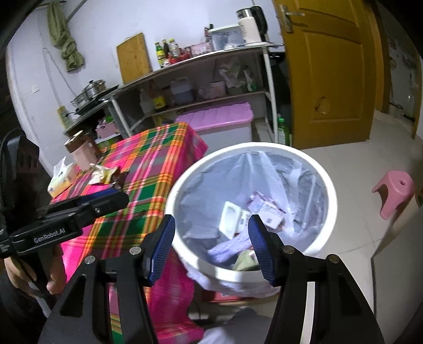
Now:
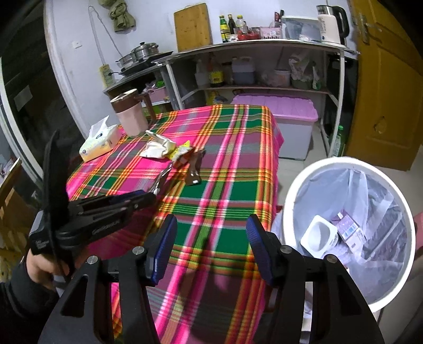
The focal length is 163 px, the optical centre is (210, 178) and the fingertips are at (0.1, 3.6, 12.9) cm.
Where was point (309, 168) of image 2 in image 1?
[198, 163]
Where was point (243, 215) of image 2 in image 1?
[144, 208]
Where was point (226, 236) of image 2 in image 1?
[132, 225]
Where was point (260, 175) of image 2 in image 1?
[160, 178]
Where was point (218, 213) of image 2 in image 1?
[129, 211]
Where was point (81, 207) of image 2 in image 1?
[46, 211]
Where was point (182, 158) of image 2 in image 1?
[113, 179]
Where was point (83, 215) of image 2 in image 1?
[40, 219]
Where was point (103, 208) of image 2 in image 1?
[53, 214]
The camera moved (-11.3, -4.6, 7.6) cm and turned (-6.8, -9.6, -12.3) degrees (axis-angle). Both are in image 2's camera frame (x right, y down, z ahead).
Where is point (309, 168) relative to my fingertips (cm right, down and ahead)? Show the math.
In image 1: (198, 163)
Lens distortion: too large to triangulate
Depth ~ 21.3 cm
Right of the camera ~ 15.0 cm
Down from the camera ~ -1.4 cm
From the fingertips = (right, down, depth) - fingertips = (15.0, -1.4, 21.3) - (0.1, 3.6, 12.9) = (14.9, -5.0, 8.4) cm
Between the fingers? no
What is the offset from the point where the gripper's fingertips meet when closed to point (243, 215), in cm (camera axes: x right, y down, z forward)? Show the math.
In image 1: (144, 208)
Lens distortion: too large to triangulate
Depth ~ 19.6 cm
Right of the camera ~ 4.1 cm
Down from the camera ~ 4.6 cm
From the fingertips = (right, down, depth) - fingertips = (4.1, 4.6, 19.6) - (0.1, 3.6, 12.9) = (4.0, 1.0, 6.7) cm
Between the fingers? no
